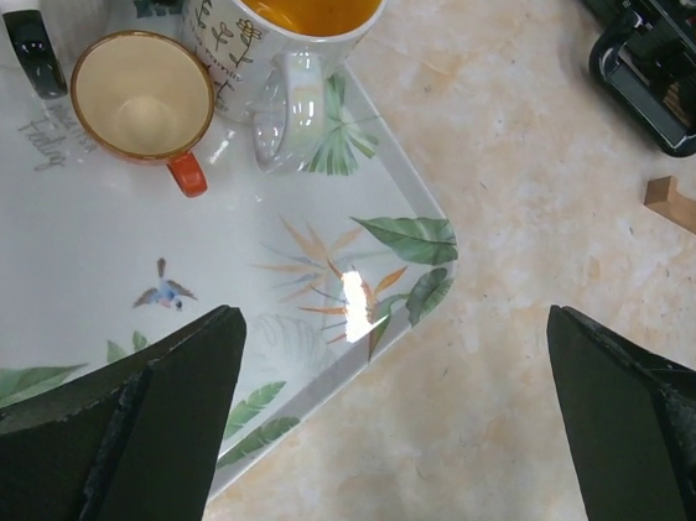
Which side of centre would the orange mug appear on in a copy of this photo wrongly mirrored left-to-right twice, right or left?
left

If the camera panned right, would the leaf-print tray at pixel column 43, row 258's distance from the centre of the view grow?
yes

